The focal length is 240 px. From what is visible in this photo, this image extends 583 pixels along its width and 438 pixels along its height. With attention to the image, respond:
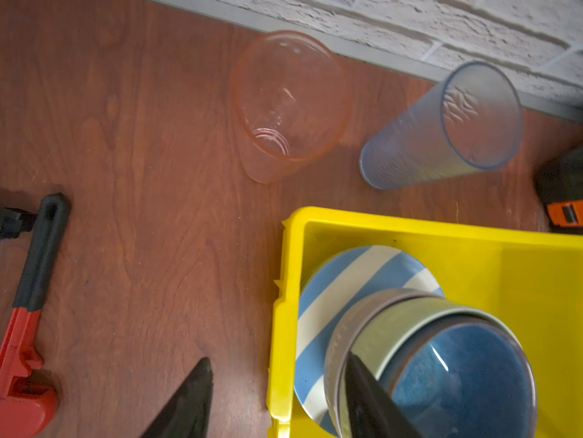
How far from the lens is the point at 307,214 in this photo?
0.713 ft

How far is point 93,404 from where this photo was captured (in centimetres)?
25.0

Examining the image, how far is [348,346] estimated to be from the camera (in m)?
0.20

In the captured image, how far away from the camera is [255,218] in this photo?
306mm

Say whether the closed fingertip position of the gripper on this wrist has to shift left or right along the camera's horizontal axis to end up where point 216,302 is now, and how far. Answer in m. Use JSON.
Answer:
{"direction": "left", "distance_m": 0.086}

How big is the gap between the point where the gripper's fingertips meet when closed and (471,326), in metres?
0.17

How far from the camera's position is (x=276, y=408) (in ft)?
0.66

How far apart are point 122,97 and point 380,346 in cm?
35.3

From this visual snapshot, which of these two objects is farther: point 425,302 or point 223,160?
point 223,160

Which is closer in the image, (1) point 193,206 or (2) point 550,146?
(1) point 193,206

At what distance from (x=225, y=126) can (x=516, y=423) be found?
38.4 centimetres

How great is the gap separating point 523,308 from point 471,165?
0.28 m

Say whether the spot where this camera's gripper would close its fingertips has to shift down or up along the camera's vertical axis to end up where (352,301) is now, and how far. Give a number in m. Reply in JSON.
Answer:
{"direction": "down", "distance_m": 0.033}

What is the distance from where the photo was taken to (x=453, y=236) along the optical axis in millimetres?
256

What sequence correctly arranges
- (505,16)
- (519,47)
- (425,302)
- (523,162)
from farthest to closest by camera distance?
(523,162), (519,47), (505,16), (425,302)

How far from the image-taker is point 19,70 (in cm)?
25.6

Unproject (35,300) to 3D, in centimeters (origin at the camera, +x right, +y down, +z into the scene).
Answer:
(-25.6, 7.6, 23.1)

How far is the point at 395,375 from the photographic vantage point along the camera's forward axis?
0.16 metres

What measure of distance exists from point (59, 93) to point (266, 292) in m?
0.32

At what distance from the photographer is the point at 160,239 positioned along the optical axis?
0.912ft

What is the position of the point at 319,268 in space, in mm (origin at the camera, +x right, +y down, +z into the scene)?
(29, 51, 269)

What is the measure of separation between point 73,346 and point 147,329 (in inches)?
2.91

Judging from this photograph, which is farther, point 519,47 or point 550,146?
point 550,146

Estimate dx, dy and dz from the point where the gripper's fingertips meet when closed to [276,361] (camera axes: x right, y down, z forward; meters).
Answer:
(-0.008, 0.058, 0.111)

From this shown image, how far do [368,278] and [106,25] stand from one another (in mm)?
406

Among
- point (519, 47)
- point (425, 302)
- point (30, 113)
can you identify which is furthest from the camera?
point (519, 47)

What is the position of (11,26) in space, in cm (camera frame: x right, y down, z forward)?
(-30.4, -19.5, 25.8)
